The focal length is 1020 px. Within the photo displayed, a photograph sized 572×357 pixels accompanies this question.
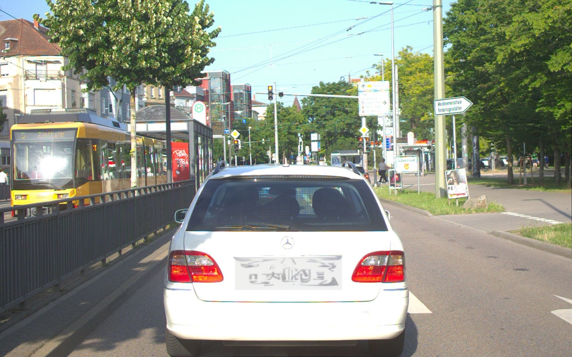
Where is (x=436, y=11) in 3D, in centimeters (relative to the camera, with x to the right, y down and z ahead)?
(571, -612, 3838)

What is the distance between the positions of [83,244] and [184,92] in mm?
9445

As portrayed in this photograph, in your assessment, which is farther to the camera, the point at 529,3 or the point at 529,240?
the point at 529,3

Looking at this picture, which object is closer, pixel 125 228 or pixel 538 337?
pixel 538 337

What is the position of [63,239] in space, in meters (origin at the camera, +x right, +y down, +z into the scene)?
(-2.30, 0.67, 10.66)

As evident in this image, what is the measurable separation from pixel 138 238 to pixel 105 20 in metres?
5.32

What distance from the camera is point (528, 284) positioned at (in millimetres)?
12516

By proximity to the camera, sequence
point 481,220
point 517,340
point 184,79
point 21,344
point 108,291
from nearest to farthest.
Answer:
point 21,344 → point 517,340 → point 108,291 → point 184,79 → point 481,220

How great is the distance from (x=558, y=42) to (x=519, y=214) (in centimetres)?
1344

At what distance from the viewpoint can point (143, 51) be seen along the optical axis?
62.8 ft

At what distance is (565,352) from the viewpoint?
26.8 feet

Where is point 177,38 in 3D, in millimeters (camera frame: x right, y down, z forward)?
(-2016, -2562, 19290)

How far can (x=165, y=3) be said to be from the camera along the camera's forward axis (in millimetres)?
19309

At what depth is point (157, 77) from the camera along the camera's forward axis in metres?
19.6

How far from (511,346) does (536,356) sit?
381 millimetres

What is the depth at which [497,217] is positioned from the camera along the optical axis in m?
27.0

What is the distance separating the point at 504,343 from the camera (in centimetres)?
853

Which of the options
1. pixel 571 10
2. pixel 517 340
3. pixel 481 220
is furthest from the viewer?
pixel 571 10

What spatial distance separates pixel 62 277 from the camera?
1062cm

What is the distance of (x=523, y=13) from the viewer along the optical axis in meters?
39.0

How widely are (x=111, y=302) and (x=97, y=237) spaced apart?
241 cm

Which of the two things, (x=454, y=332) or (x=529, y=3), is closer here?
(x=454, y=332)

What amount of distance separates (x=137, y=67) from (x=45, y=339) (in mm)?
11641
